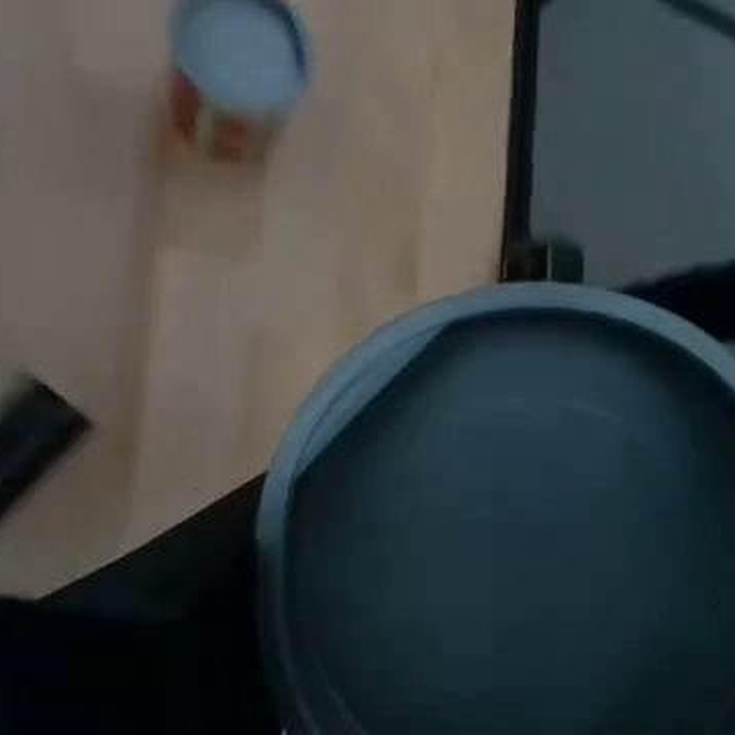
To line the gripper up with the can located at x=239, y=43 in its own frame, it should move 11.4cm left and 9.5cm up.
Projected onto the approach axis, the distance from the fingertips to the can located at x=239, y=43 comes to 23.7cm.
